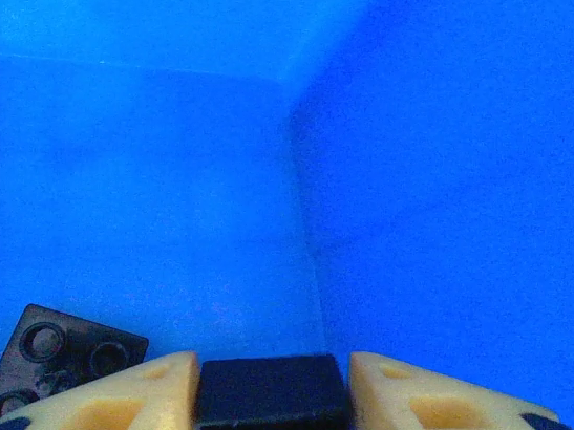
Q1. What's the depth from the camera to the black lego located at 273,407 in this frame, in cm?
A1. Approximately 7.8 cm

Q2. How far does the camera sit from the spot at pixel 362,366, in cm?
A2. Approximately 8.2 cm

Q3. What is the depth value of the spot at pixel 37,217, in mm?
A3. Approximately 119 mm

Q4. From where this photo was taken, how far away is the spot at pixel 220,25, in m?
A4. Approximately 0.135 m

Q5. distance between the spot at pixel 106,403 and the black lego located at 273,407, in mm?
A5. Approximately 30 mm

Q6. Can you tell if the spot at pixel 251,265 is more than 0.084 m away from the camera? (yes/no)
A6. Yes

